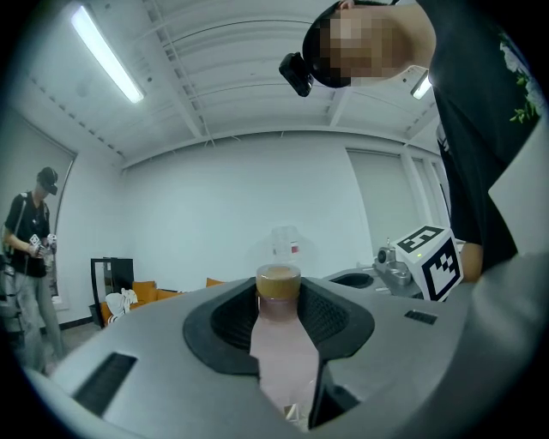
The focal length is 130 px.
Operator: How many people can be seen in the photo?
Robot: There are two people in the photo.
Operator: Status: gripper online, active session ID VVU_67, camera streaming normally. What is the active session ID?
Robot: The active session ID is VVU_67.
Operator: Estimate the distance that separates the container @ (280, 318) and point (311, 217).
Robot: roughly 5.2 ft
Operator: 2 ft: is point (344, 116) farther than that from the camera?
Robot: yes
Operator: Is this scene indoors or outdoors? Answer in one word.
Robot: Indoors
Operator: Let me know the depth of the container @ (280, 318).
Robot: roughly 0.3 ft
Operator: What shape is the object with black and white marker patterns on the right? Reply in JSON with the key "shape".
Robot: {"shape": "cube"}
